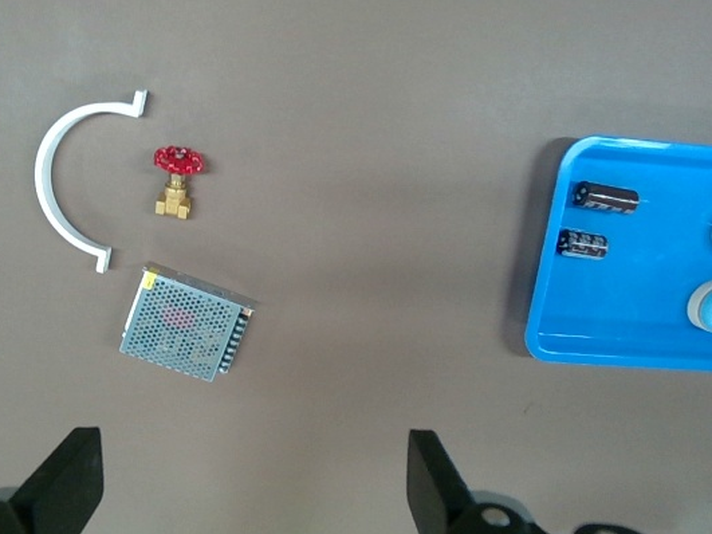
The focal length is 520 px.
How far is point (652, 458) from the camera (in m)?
0.70
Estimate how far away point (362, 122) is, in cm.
56.8
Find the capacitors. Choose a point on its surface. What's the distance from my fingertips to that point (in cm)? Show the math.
Where the fingertips would meet: at (254, 458), depth ≈ 16.4 cm
Capacitors: at (582, 244), depth ≈ 58.6 cm
Ahead = object depth - fingertip depth = 58.6 - 16.4 = 42.2 cm
Right of the fingertips ≈ 34.6 cm
Down from the fingertips ≈ -8.2 cm
Distance = sqrt(ahead^2 + right^2 + down^2) = sqrt(42.2^2 + 34.6^2 + (-8.2)^2) = 55.2 cm
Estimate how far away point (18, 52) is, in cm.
53.2
